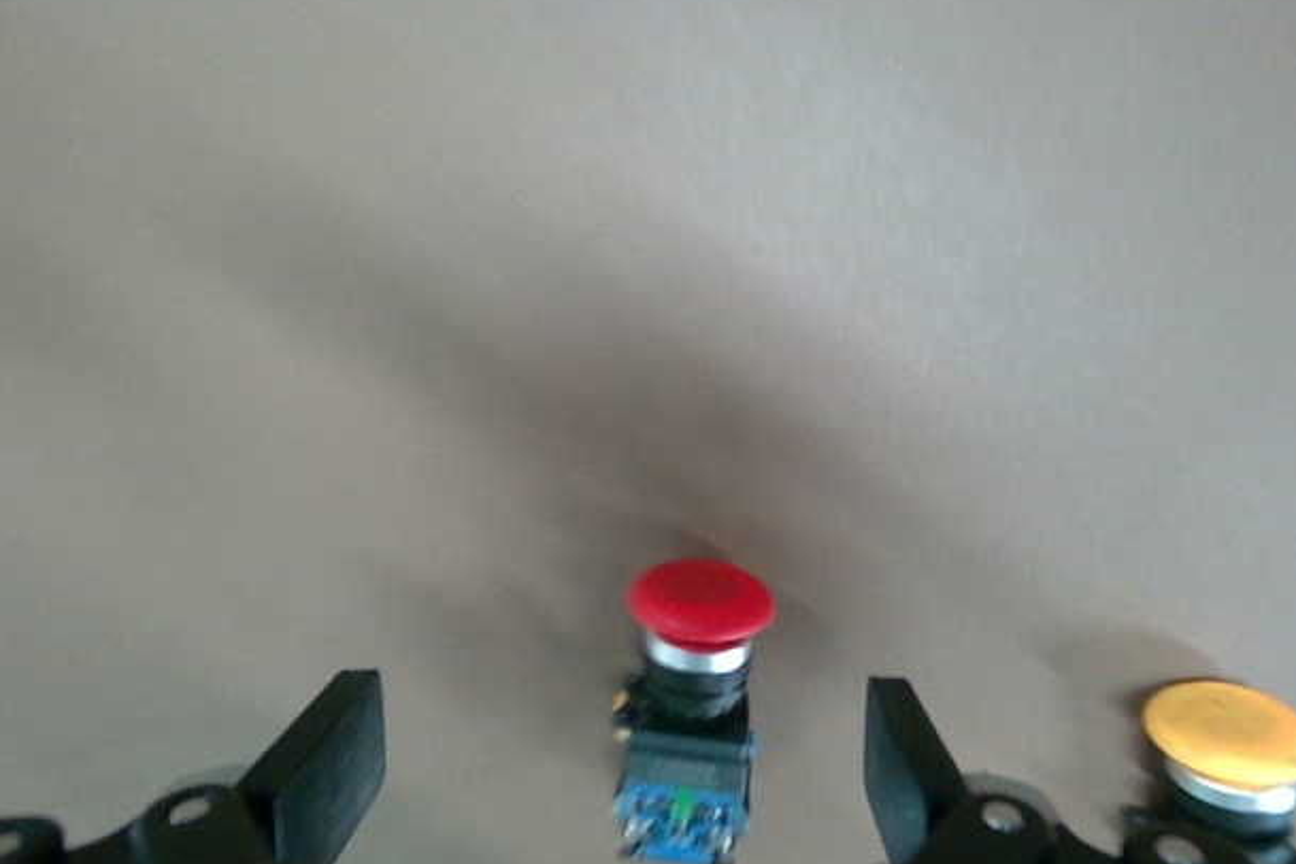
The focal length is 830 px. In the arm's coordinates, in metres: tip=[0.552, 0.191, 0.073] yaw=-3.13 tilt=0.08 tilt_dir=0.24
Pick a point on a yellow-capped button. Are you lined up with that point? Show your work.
Yellow-capped button: pixel (1237, 735)
Going straight down, the gripper lands at: (659, 593)
Error right in the picture ≈ 0.152 m
Error up in the picture ≈ -0.038 m
Picture right, in the arm's axes = (cos(yaw), sin(yaw)) = (cos(-3.13), sin(-3.13)) = (-1.000, -0.012)
Picture up, in the arm's axes = (-sin(yaw), cos(yaw)) = (0.012, -1.000)
Move = error right × picture right + error up × picture up = 0.152 × (-1.000, -0.012) + (-0.038) × (0.012, -1.000) = (-0.152, 0.036) m
New position = tip + move = (0.552, 0.191) + (-0.152, 0.036) = (0.400, 0.227) m
Length of the move = √((-0.152)² + 0.036²) = 0.156 m
Lined up (within 0.02 m)? 0.156 ≥ 0.02, so no
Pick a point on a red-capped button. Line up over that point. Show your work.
Red-capped button: pixel (703, 605)
Going straight down, the gripper lands at: (659, 593)
Error right in the picture ≈ 0.012 m
Error up in the picture ≈ -0.003 m
Picture right, in the arm's axes = (cos(yaw), sin(yaw)) = (cos(-3.13), sin(-3.13)) = (-1.000, -0.012)
Picture up, in the arm's axes = (-sin(yaw), cos(yaw)) = (0.012, -1.000)
Move = error right × picture right + error up × picture up = 0.012 × (-1.000, -0.012) + (-0.003) × (0.012, -1.000) = (-0.012, 0.003) m
New position = tip + move = (0.552, 0.191) + (-0.012, 0.003) = (0.540, 0.194) m
Length of the move = √((-0.012)² + 0.003²) = 0.012 m
Lined up already (within 0.02 m)? 0.012 < 0.02, so yes
